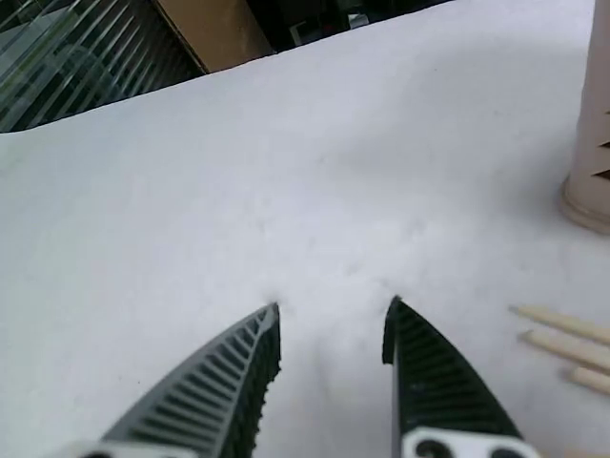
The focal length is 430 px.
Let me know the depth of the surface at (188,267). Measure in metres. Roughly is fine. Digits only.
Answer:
0.27
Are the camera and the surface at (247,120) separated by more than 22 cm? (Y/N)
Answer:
Y
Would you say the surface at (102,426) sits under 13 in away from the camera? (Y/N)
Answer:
Y
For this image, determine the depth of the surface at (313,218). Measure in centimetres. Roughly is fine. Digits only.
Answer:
26
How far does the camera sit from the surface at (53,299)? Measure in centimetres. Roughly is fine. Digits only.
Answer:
31
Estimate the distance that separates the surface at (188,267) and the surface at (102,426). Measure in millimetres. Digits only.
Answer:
96
